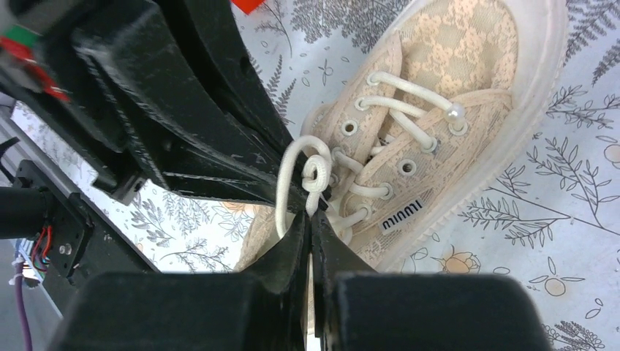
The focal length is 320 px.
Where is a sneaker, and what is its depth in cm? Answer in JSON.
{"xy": [425, 127], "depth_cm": 15.5}
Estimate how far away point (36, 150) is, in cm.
45.4
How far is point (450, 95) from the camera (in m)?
0.17
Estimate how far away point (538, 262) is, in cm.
17.4
